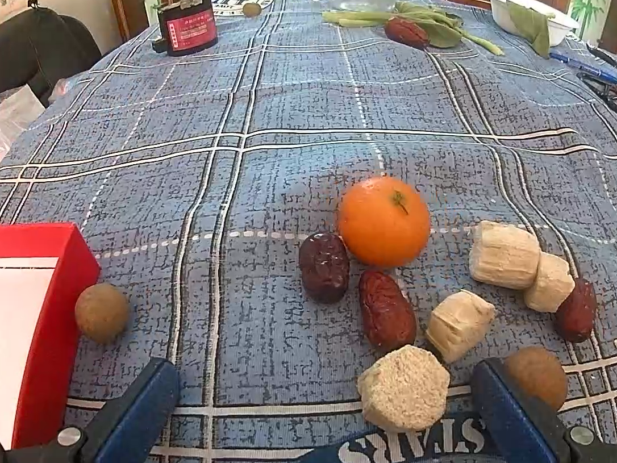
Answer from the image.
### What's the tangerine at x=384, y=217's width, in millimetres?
I'd say 29 millimetres.

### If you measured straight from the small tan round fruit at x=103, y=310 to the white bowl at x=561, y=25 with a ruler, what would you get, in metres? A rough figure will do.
The distance is about 0.51 metres.

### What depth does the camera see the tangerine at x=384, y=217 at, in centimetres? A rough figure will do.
I'd say 11 centimetres.

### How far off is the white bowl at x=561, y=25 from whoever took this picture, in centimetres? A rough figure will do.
28 centimetres or so.

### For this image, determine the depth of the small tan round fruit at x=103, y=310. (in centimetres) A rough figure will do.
Approximately 10 centimetres.

